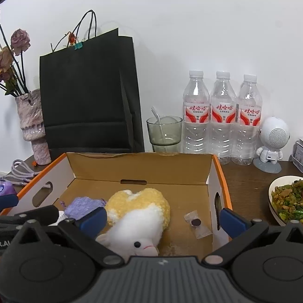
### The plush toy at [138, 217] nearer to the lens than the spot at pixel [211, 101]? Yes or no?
Yes.

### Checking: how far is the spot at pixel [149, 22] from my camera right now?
35.5 centimeters.

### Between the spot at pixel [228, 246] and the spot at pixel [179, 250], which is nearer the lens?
The spot at pixel [228, 246].

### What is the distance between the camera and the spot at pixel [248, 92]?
33.7 centimeters.

